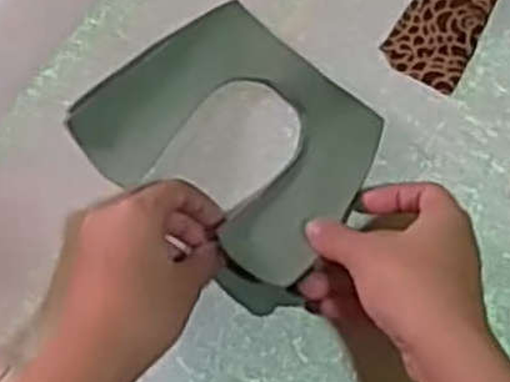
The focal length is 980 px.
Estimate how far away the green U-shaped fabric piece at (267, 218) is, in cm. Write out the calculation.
Opposite edges: (79, 98), (296, 303)
Physical size ≈ 16.7 cm
Size in the image = √((296 - 79)² + (303 - 98)²) = 299 px
Depth = focal length · physical size / size in the image = 980 · 16.7 / 299 = 54.7 cm
